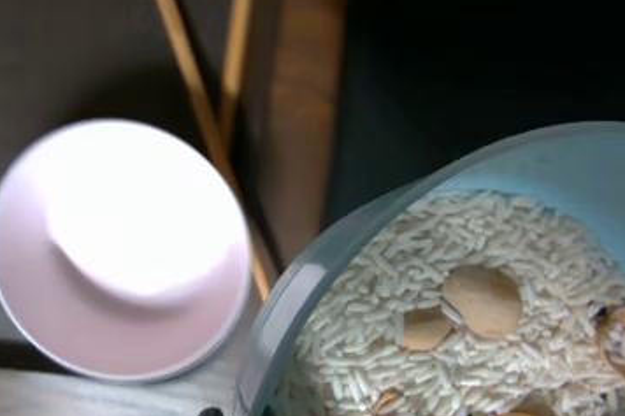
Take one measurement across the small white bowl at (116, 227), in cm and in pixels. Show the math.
Physical size ≈ 11.9 cm
Edges: (118, 120), (118, 380)
Apparent size = 380 − 120 = 260 px
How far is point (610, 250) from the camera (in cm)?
12.8
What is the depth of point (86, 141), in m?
0.253
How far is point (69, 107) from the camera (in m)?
0.287
